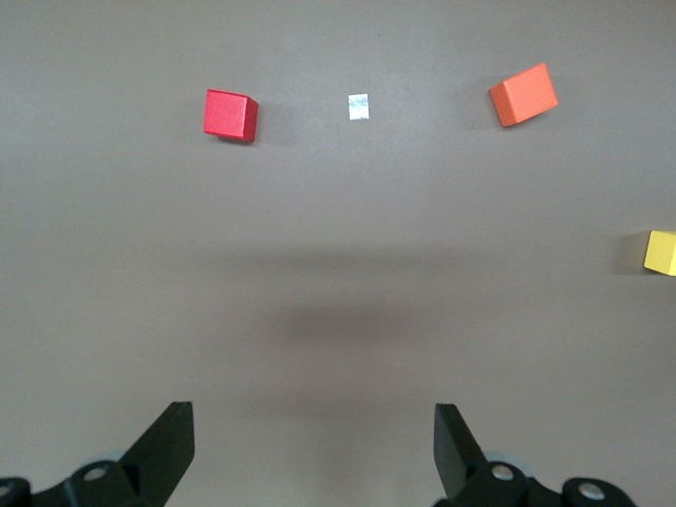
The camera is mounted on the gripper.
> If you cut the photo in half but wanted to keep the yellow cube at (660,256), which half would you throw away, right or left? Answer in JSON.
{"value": "left"}
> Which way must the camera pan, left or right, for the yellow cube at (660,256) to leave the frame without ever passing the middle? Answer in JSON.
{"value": "left"}
